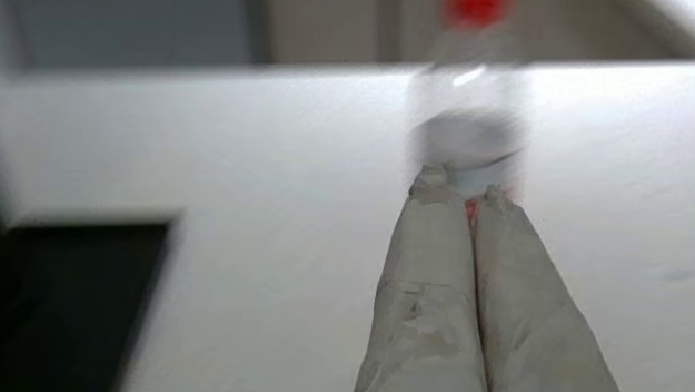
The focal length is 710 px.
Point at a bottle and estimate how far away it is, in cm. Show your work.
Position in the image: (465, 88)
Edge pixels: (415, 97), (517, 93)
Apparent span = sqrt((517 - 415)**2 + (97 - 93)**2) = 102 px
Actual span ~ 5.8 cm
Distance = focal length * actual span / apparent span = 710 * 5.8 / 102 = 40.4 cm
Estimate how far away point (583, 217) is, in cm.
56.5
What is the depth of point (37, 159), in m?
0.612
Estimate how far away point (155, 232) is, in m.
0.532
